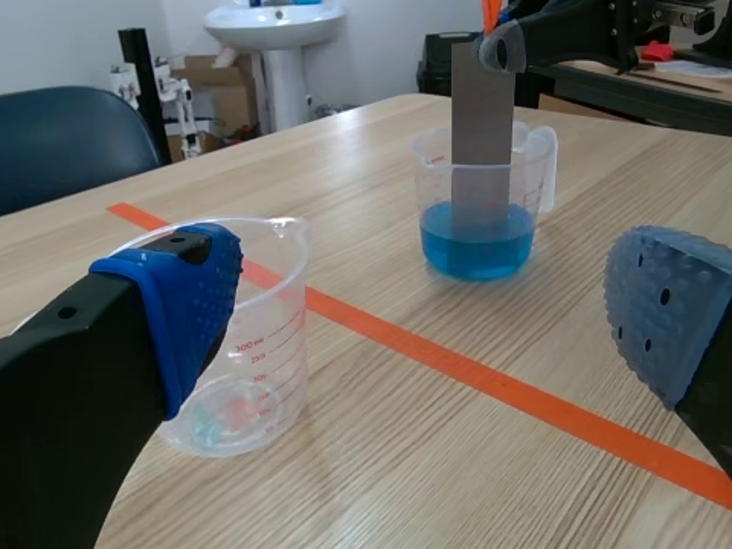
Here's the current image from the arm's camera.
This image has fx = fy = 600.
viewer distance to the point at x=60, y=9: 63.7 inches
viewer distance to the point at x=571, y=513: 9.3 inches
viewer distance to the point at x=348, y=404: 11.8 inches
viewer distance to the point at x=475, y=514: 9.4 inches
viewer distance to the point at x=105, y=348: 3.4 inches
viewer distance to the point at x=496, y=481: 9.9 inches
